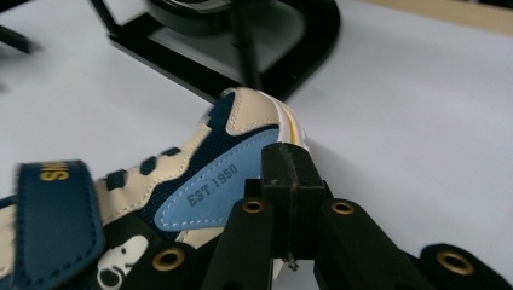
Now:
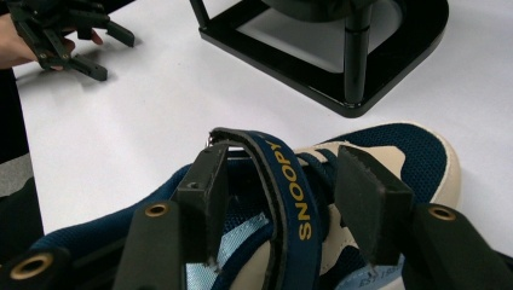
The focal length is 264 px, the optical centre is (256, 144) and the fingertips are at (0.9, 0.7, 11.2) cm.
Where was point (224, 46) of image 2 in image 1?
[134, 54]
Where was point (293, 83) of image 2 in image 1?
[201, 93]
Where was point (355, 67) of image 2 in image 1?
[248, 80]
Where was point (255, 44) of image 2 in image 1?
[167, 52]
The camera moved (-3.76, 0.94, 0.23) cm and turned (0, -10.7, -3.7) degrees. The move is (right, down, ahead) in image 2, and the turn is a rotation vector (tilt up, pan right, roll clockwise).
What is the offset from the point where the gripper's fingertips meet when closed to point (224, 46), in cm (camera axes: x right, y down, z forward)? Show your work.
In image 1: (134, 54)
Lens distortion: small
With the camera's turn undone = (134, 54) rotated by (0, 10.7, 3.7) degrees = (195, 54)
Parallax in x = 195 - 224 = -29 px
Pixels from centre = 195 - 256 = -61 px
Depth = (focal length * move right - pixels from centre * move ahead) / parallax = (264 * (-3.76) - (-61) * 0.23) / (-29) = (-992.64 - (-14.03)) / (-29) = -978.61 / (-29) = 33.7 cm
Right of the camera ≈ -4.1 cm
Down from the camera ≈ -12.7 cm
From the fingertips = (right, down, depth) - fingertips = (-4.1, -12.7, 33.7) - (0.9, 0.7, 11.2) = (-5.0, -13.4, 22.5) cm
Would closing now pinch that exact spot? no
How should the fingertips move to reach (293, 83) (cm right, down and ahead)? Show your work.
In image 1: (201, 93)
Lens distortion: small
With the camera's turn undone = (201, 93) rotated by (0, 10.7, 3.7) degrees = (254, 92)
Parallax in x = 254 - 293 = -39 px
Pixels from centre = 254 - 256 = -2 px
Depth = (focal length * move right - pixels from centre * move ahead) / parallax = (264 * (-3.76) - (-2) * 0.23) / (-39) = (-992.64 - (-0.46)) / (-39) = -992.18 / (-39) = 25.4 cm
Right of the camera = (x - centre x) * depth / focal length = (293 - 256) * 25.4 / 264 = 3.6 cm
Down from the camera = (y - centre y) * depth / focal length = (83 - 144) * 25.4 / 264 = -5.9 cm
From the fingertips = (right, down, depth) - fingertips = (3.6, -5.9, 25.4) - (0.9, 0.7, 11.2) = (2.7, -6.6, 14.2) cm
Would closing now pinch that exact spot? no
